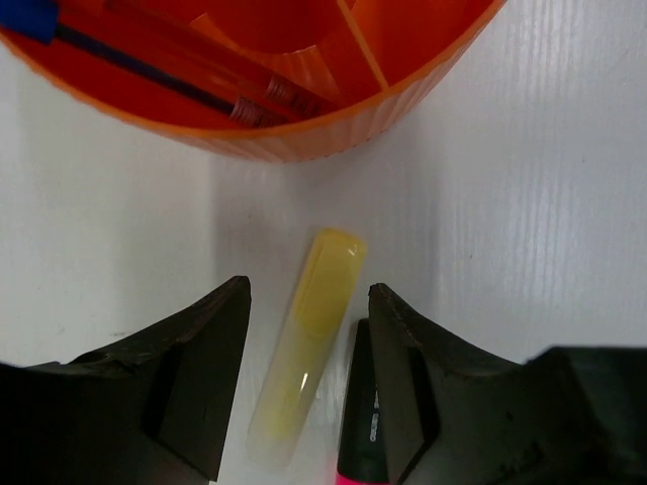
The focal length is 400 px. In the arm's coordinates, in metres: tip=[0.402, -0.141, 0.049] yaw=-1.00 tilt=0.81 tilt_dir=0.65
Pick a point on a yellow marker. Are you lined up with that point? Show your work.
Yellow marker: at (308, 345)
Where the gripper would land if it went straight down: (315, 279)
Offset right in the picture: about -0.003 m
Offset up in the picture: about -0.030 m
Picture right, in the arm's axes = (cos(yaw), sin(yaw)) = (cos(-1.00), sin(-1.00)) = (0.540, -0.841)
Picture up, in the arm's axes = (-sin(yaw), cos(yaw)) = (0.841, 0.540)
Move = offset right * picture right + offset up * picture up = -0.003 * (0.540, -0.841) + (-0.030) * (0.841, 0.540) = (-0.027, -0.014) m
Target = tip + move = (0.402, -0.141) + (-0.027, -0.014) = (0.375, -0.155) m
Length of the move = sqrt((-0.027)^2 + (-0.014)^2) = 0.030 m
Lined up (within 0.02 m)? 0.030 >= 0.02, so no
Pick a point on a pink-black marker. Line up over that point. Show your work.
Pink-black marker: at (359, 429)
Where the gripper would land if it went straight down: (315, 279)
Offset right in the picture: about 0.021 m
Offset up in the picture: about -0.068 m
Picture right, in the arm's axes = (cos(yaw), sin(yaw)) = (cos(-1.00), sin(-1.00)) = (0.540, -0.841)
Picture up, in the arm's axes = (-sin(yaw), cos(yaw)) = (0.841, 0.540)
Move = offset right * picture right + offset up * picture up = 0.021 * (0.540, -0.841) + (-0.068) * (0.841, 0.540) = (-0.046, -0.054) m
Target = tip + move = (0.402, -0.141) + (-0.046, -0.054) = (0.356, -0.195) m
Length of the move = sqrt((-0.046)^2 + (-0.054)^2) = 0.071 m
Already lined up (within 0.02 m)? 0.071 >= 0.02, so no
